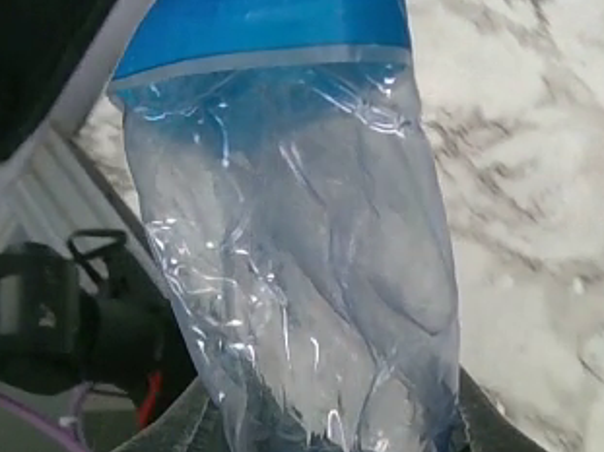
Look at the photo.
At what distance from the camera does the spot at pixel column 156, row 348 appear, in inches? 22.1 inches
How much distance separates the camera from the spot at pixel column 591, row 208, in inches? 15.2 inches
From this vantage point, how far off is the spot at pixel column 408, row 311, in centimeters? 10.9 centimeters
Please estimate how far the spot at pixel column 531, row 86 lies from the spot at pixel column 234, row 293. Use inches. 14.2 inches
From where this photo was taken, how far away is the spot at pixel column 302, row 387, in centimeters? 10.8 centimeters
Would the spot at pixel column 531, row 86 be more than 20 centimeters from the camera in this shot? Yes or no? Yes
